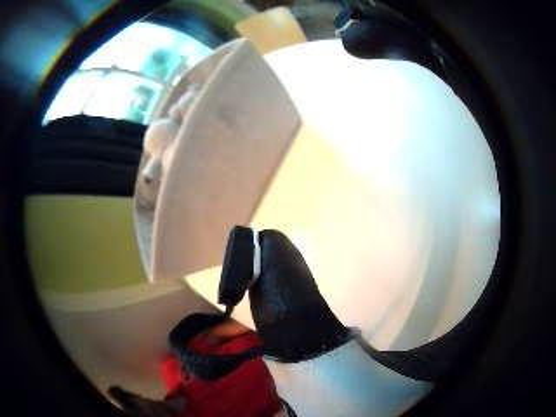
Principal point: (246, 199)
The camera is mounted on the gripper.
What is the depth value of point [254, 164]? 174 millimetres.
